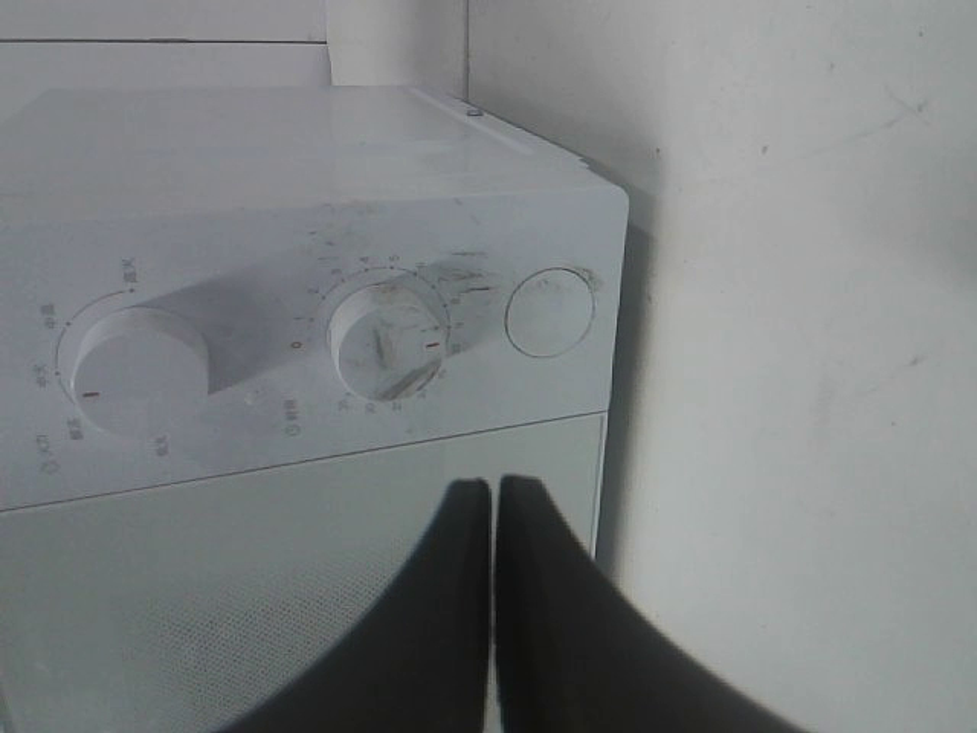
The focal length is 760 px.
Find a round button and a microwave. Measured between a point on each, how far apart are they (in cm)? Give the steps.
Round button: at (548, 313), depth ≈ 28.0 cm
Microwave: at (307, 153), depth ≈ 30.6 cm
Difference in the image plane ≈ 11.5 cm
Depth difference = 30.6 - 28.0 = 2.6 cm
Straight-line distance = √(difference in the image plane² + depth difference²) = √(11.5² + 2.6²) = 11.8 cm
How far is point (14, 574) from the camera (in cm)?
25.4
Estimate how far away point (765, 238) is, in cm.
23.1
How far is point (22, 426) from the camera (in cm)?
23.6
